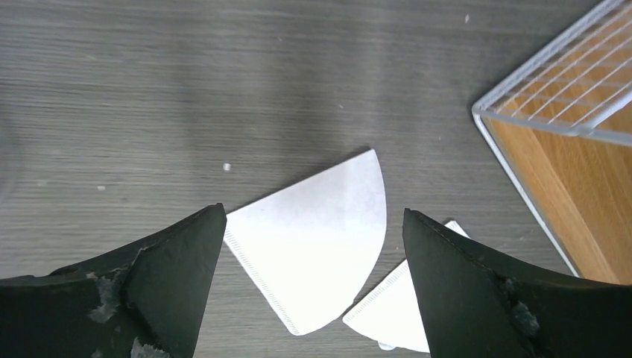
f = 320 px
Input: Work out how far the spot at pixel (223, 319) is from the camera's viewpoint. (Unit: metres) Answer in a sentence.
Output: The spot at pixel (223, 319) is at a depth of 0.244 m.
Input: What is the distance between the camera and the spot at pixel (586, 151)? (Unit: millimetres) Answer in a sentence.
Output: In this image, the depth of the spot at pixel (586, 151) is roughly 214 mm.
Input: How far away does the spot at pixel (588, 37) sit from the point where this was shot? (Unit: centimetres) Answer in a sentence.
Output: The estimated depth of the spot at pixel (588, 37) from the camera is 19.1 cm.
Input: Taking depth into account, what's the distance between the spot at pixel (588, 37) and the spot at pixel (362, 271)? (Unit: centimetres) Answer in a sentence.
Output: The distance from the spot at pixel (588, 37) to the spot at pixel (362, 271) is 20.6 cm.
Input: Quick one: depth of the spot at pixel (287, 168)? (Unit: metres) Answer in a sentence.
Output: The depth of the spot at pixel (287, 168) is 0.212 m.
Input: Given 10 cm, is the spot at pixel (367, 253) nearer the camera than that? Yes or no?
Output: No
